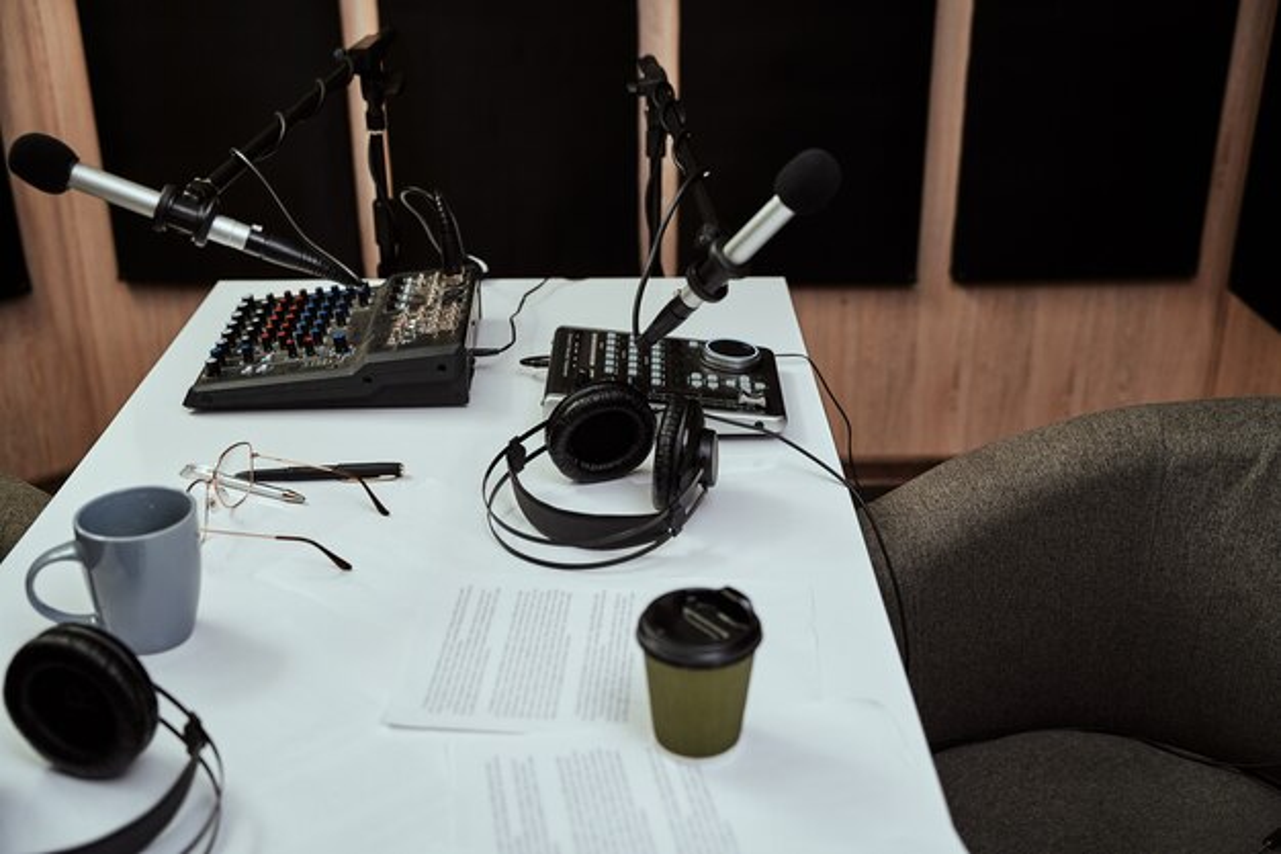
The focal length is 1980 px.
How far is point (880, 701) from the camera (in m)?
1.200
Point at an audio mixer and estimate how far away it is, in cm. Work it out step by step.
Pixel: (346, 347)
Edges: (201, 371), (475, 326)
Size in pixels = sqrt((475 - 201)^2 + (371 - 326)^2) = 278 px
Physical size: about 22.1 cm
Depth = focal length * physical size / size in pixels = 1980 * 22.1 / 278 = 157.4 cm
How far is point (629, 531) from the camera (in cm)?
134.6
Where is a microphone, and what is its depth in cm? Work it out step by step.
Pixel: (160, 207)
Edges: (9, 150), (361, 281)
Size in pixels = sqrt((361 - 9)^2 + (281 - 150)^2) = 376 px
Physical size: about 27.5 cm
Depth = focal length * physical size / size in pixels = 1980 * 27.5 / 376 = 144.8 cm
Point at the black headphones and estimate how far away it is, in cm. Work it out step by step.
Pixel: (606, 455)
Edges: (488, 519), (715, 433)
Size in pixels = sqrt((715 - 488)^2 + (519 - 433)^2) = 243 px
Physical size: about 17.2 cm
Depth = focal length * physical size / size in pixels = 1980 * 17.2 / 243 = 140.1 cm
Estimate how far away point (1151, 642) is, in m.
1.530
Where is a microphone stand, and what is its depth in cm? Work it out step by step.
Pixel: (271, 138)
Edges: (156, 230), (400, 87)
Size in pixels = sqrt((400 - 156)^2 + (230 - 87)^2) = 283 px
Physical size: about 23.2 cm
Depth = focal length * physical size / size in pixels = 1980 * 23.2 / 283 = 162.3 cm
